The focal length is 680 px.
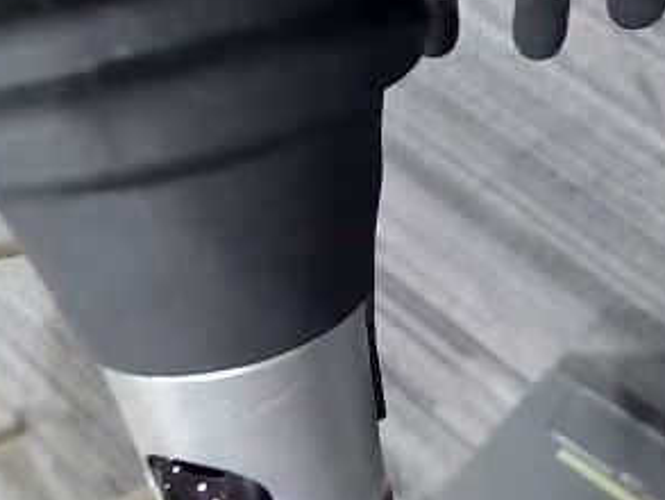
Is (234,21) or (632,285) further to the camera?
(632,285)

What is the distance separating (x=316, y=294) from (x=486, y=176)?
0.65 m

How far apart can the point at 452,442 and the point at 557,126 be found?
37.7cm

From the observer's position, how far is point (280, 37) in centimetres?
5.6

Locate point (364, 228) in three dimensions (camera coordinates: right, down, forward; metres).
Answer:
(0.003, -0.002, 0.072)

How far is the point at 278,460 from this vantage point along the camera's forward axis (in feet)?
0.24

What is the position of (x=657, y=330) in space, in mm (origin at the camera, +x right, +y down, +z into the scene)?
(310, 77, 625)

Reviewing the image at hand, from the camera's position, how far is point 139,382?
0.237 ft

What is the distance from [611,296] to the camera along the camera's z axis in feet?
2.11

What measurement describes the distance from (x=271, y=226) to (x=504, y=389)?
0.71 m

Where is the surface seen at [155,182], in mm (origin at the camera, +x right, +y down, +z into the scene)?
(-15, -6, 61)

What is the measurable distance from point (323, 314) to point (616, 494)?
0.49 meters

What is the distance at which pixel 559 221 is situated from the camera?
658mm

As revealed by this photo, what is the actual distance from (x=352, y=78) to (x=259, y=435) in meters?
0.04

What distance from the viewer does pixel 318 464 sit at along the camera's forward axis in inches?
2.94

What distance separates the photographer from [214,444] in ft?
0.24

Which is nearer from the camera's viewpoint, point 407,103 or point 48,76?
point 48,76

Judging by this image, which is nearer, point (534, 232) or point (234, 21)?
point (234, 21)

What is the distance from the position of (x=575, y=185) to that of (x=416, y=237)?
0.19 meters

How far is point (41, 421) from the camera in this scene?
1263 millimetres

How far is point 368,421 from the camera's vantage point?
3.14 inches
